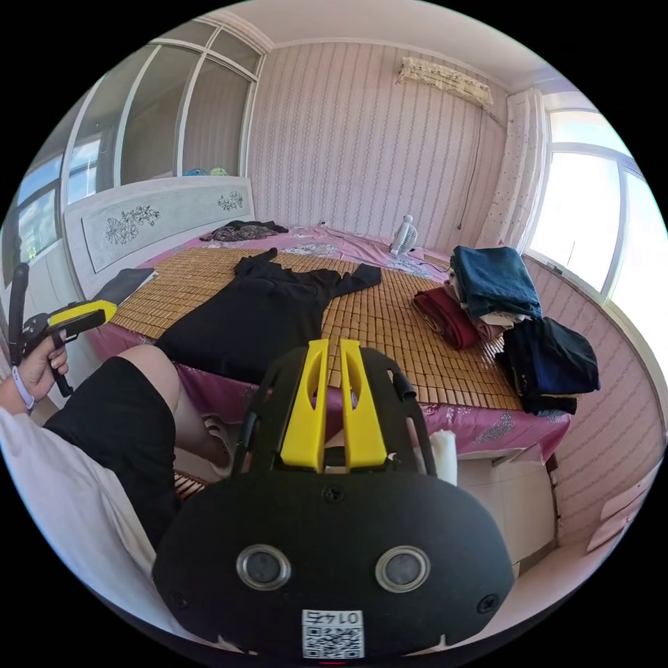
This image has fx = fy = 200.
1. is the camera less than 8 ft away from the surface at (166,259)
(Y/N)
Y
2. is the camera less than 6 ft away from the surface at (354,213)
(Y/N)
N
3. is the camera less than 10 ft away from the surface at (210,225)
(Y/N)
Y
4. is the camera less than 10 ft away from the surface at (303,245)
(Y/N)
Y
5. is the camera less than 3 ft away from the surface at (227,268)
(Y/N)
N
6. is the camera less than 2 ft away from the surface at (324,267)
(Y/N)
N
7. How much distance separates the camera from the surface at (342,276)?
4.1 ft
